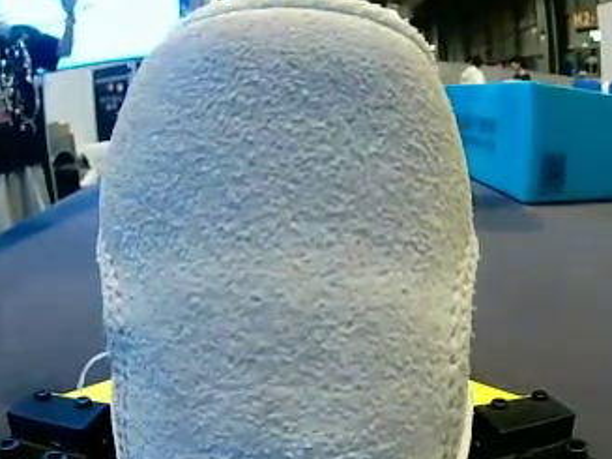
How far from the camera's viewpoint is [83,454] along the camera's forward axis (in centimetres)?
6.2

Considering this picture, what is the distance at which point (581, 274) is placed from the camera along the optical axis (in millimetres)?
235

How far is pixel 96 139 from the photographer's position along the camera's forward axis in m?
4.243

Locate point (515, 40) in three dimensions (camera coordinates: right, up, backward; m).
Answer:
(3.541, 3.162, -5.393)

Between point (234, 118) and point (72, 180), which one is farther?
point (72, 180)

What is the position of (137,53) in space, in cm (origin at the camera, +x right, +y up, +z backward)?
(-81.0, 85.6, -165.0)

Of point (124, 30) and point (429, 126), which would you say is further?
point (124, 30)

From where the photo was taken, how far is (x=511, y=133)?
421mm

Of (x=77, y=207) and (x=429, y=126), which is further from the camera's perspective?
(x=77, y=207)

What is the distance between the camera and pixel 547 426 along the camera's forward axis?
0.066m

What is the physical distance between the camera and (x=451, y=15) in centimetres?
600.9

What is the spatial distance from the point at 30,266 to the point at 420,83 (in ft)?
1.154

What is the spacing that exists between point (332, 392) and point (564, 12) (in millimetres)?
6957

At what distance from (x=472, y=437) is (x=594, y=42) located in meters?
6.474

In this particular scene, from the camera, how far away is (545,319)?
0.190 m

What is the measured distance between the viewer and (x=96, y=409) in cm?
7.4

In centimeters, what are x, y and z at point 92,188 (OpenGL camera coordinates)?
(-37.6, 7.3, -62.1)

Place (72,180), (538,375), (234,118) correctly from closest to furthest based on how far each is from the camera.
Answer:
(234,118)
(538,375)
(72,180)

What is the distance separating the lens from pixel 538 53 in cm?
508.8

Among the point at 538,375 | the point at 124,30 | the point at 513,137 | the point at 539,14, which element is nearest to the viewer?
the point at 538,375

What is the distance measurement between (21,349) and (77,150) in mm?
4443

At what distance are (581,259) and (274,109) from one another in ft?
0.999

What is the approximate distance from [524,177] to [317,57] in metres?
0.431
